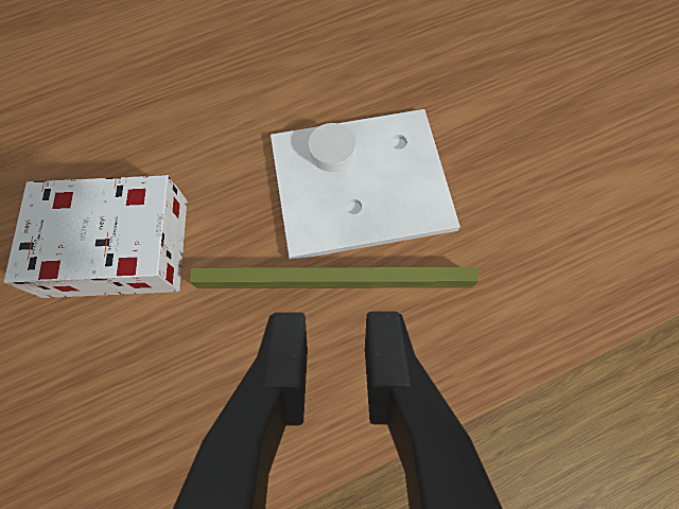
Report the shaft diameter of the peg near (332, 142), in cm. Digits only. 4.1
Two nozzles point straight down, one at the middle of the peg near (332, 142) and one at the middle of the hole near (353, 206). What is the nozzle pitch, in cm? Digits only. 5.8
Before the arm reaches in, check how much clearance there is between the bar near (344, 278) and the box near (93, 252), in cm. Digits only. 1.5
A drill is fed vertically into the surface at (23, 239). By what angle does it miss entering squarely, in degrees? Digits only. 0
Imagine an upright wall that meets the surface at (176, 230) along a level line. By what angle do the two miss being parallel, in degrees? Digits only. 0
